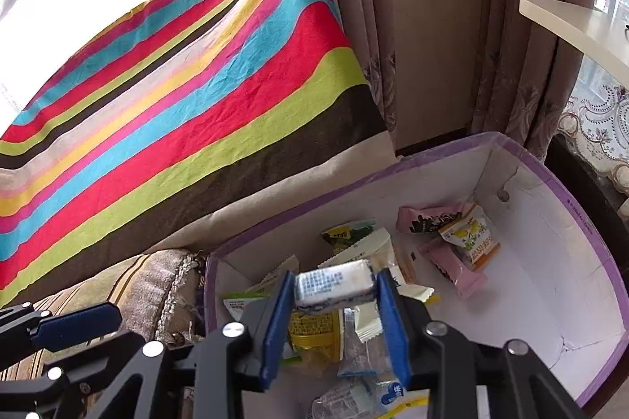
Can you estimate how long the small white wrapped snack is (cm)? Just the number. Answer: 3.3
Let's figure out how wide the small white wrapped snack is. Answer in cm. Just the number. Answer: 1.8
